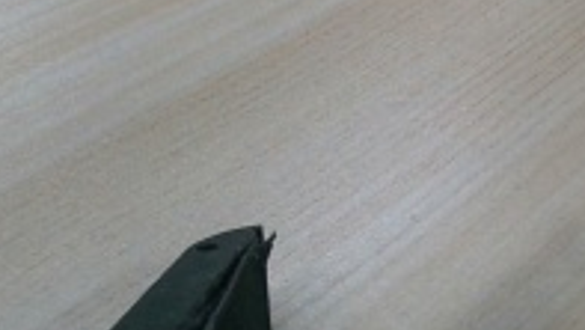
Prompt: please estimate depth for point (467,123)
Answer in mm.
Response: 132 millimeters.

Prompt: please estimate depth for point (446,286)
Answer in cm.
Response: 11.4 centimeters.

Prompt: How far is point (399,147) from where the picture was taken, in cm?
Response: 12.9 centimeters.

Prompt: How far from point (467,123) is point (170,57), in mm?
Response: 62 millimeters.

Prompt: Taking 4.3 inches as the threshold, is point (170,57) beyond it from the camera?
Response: Yes.

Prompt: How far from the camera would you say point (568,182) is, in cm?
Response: 12.5 centimeters.

